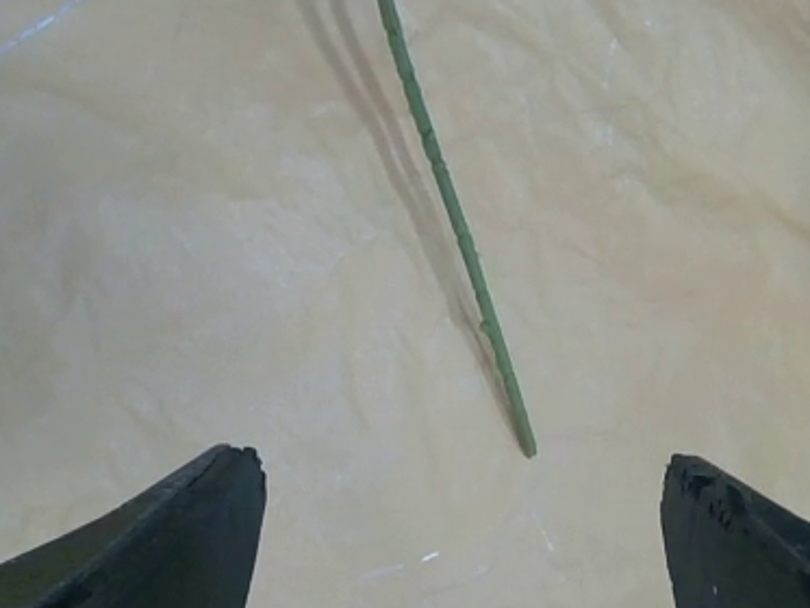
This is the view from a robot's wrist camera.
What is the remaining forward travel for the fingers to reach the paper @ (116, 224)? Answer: About 0.098 metres, forward only.
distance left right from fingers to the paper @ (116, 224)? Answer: Something like 0.095 metres left.
